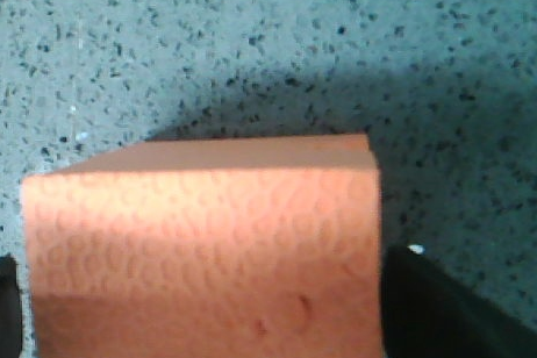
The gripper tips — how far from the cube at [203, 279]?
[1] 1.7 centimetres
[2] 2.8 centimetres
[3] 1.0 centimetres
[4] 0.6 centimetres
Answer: [2]
